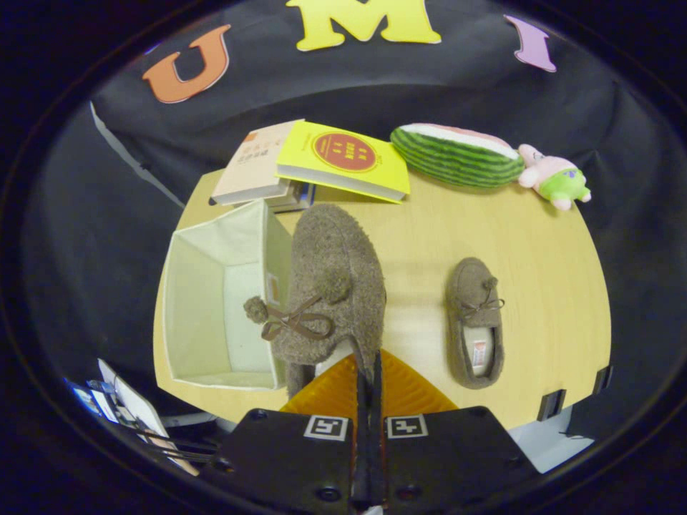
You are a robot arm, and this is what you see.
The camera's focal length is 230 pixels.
Query: Pick the farther one: the surface at [290, 192] or the surface at [328, 105].
Result: the surface at [328, 105]
Query: Can you see a wooden table?
Result: yes
Query: What's the distance to the surface at [439, 134] from the camera position, in inches?
Result: around 14.1 inches
Query: I want to know how far the open cream fabric storage box is from the camera. Measure in inches. If something is missing from the image, reply "null".
Result: around 13.5 inches
Query: Is a watermelon-slice plush visible?
Result: yes
